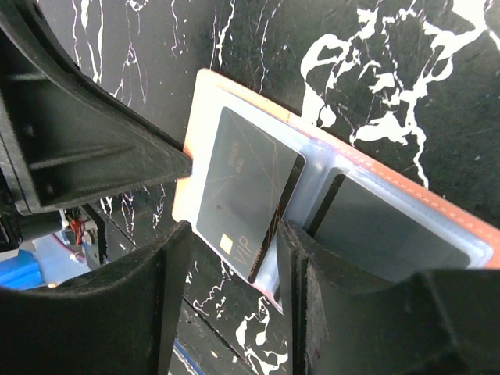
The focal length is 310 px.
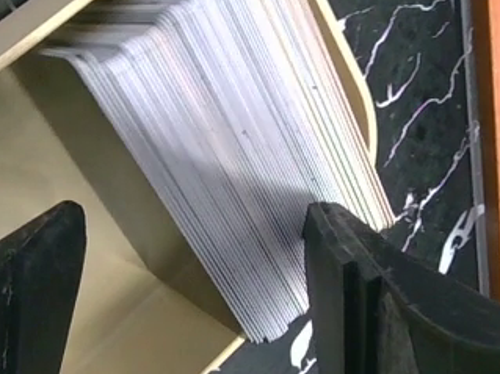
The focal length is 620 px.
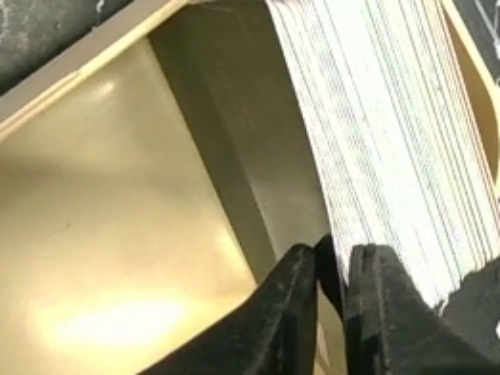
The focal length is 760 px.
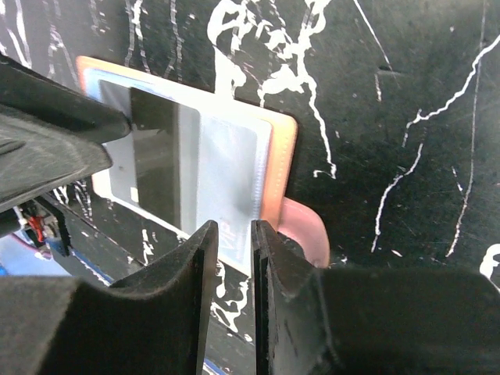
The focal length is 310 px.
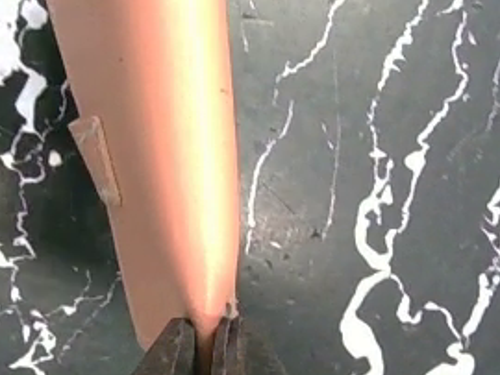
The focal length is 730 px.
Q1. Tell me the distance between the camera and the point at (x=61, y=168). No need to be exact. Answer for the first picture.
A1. approximately 15 cm

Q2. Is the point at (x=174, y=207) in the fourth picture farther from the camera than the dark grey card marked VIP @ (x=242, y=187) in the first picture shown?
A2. yep

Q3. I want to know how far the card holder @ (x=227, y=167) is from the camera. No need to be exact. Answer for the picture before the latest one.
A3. approximately 16 cm

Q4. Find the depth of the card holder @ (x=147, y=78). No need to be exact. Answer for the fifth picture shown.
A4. approximately 14 cm

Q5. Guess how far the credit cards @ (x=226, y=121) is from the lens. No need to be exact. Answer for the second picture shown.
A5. approximately 13 cm

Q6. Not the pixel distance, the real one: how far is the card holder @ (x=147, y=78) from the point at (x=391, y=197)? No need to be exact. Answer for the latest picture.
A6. approximately 14 cm

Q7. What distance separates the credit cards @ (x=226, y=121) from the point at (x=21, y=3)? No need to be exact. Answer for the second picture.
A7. approximately 7 cm

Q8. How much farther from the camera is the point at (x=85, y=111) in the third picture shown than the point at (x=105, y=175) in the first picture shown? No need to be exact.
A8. 3 cm

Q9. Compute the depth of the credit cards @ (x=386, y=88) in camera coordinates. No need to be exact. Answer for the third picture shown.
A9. approximately 16 cm

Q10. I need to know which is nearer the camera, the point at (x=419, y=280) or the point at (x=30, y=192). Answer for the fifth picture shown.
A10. the point at (x=30, y=192)

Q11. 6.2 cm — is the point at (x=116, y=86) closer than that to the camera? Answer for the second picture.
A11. nope

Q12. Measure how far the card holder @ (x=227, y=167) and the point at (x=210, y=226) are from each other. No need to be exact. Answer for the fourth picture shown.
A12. approximately 4 cm

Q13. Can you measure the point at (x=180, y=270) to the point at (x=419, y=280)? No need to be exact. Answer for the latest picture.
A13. approximately 15 cm

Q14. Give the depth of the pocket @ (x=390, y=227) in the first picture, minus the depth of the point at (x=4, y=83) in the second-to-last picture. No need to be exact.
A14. -5 cm

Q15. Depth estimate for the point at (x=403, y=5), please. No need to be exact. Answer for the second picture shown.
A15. approximately 23 cm

